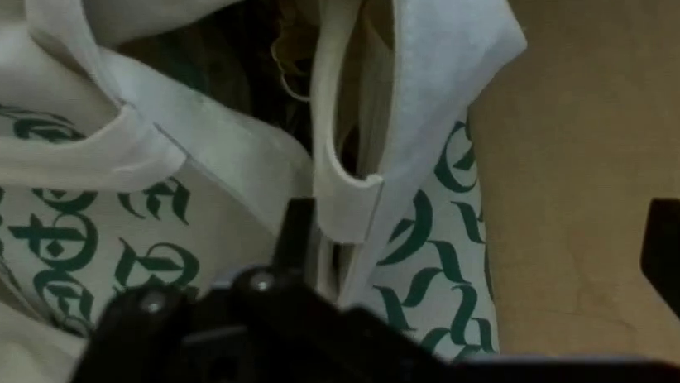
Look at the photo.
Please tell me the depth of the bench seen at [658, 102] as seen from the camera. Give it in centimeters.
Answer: The depth is 27.3cm.
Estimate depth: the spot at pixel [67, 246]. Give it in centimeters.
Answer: Its depth is about 29.1cm.
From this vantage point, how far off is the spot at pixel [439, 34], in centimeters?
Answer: About 16.0cm.
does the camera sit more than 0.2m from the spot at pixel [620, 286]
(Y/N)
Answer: Y.
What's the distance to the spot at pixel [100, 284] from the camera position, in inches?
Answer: I'd estimate 11.3in.
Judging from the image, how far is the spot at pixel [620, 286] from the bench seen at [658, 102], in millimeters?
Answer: approx 97mm
